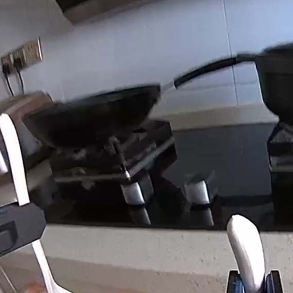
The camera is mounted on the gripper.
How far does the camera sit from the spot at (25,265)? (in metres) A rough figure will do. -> 0.47 metres from the camera.
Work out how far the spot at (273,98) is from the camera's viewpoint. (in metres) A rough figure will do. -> I'd estimate 0.46 metres.
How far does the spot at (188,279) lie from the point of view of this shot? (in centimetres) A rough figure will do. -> The camera is 30 centimetres from the spot at (188,279).
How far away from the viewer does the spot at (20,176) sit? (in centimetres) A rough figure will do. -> Looks like 16 centimetres.
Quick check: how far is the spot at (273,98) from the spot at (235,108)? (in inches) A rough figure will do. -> About 15 inches.
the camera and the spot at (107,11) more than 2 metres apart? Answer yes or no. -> No.
